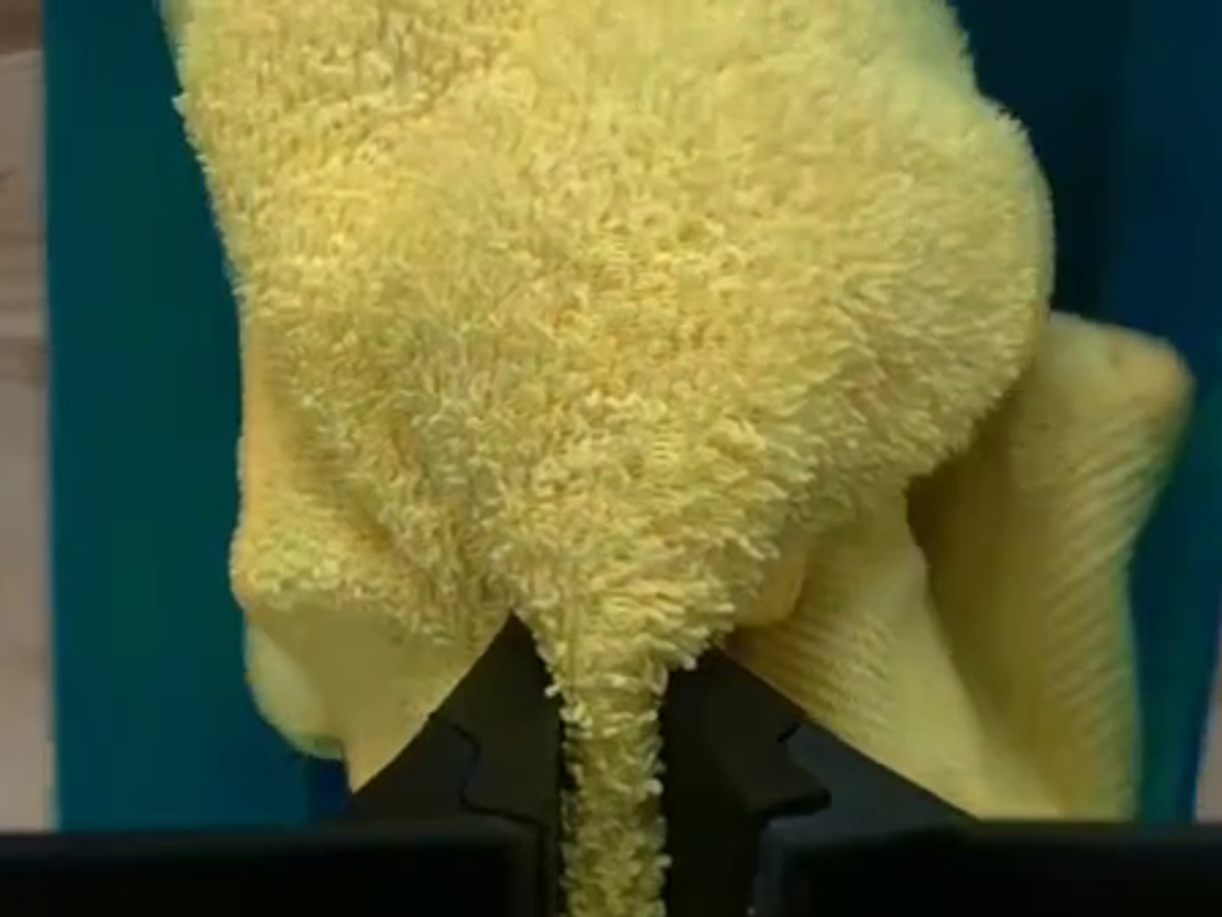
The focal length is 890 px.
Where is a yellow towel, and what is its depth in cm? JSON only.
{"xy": [634, 233], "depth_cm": 8.9}
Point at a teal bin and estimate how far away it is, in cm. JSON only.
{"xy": [1149, 85], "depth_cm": 13.3}
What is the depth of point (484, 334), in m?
0.092
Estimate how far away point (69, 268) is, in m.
0.171
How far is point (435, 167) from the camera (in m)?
0.096
